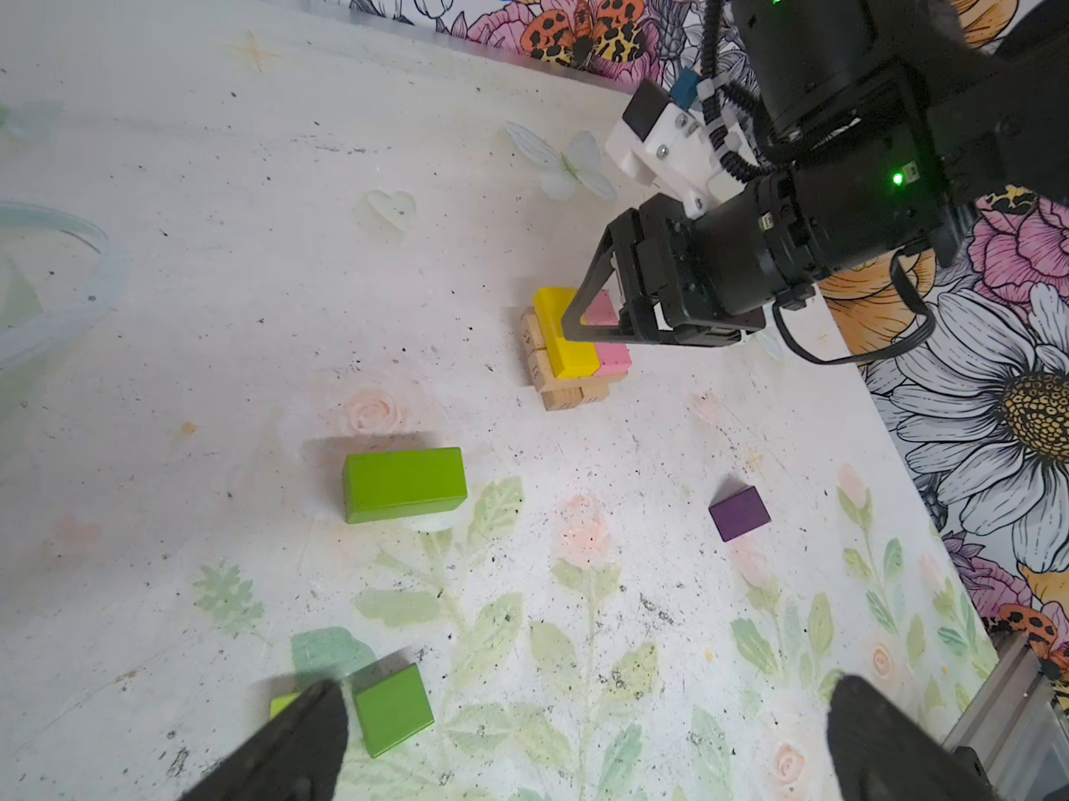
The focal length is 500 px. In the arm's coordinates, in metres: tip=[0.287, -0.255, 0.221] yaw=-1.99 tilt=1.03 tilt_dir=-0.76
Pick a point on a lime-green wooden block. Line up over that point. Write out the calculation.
Lime-green wooden block: pixel (394, 484)
Where the gripper would land: (396, 707)
Gap right in the image ≈ -0.020 m
Gap up in the image ≈ 0.099 m
Image right, in the arm's axes = (cos(yaw), sin(yaw)) = (cos(-1.99), sin(-1.99)) = (-0.407, -0.913)
Image up, in the arm's axes = (-sin(yaw), cos(yaw)) = (0.913, -0.407)
Move = gap right × image right + gap up × image up = -0.020 × (-0.407, -0.913) + 0.099 × (0.913, -0.407) = (0.099, -0.022) m
Target = tip + move = (0.287, -0.255) + (0.099, -0.022) = (0.386, -0.277) m
Distance to move = √(0.099² + (-0.022)²) = 0.101 m
Lined up before the move (within 0.02 m)? 0.101 ≥ 0.02, so no
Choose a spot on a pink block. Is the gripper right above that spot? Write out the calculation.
Pink block: pixel (616, 361)
Where the gripper would land: (396, 707)
Gap right in the image ≈ 0.111 m
Gap up in the image ≈ 0.204 m
Image right, in the arm's axes = (cos(yaw), sin(yaw)) = (cos(-1.99), sin(-1.99)) = (-0.407, -0.913)
Image up, in the arm's axes = (-sin(yaw), cos(yaw)) = (0.913, -0.407)
Move = gap right × image right + gap up × image up = 0.111 × (-0.407, -0.913) + 0.204 × (0.913, -0.407) = (0.141, -0.184) m
Target = tip + move = (0.287, -0.255) + (0.141, -0.184) = (0.428, -0.439) m
Distance to move = √(0.141² + (-0.184)²) = 0.232 m
Lined up (within 0.02 m)? 0.232 ≥ 0.02, so no
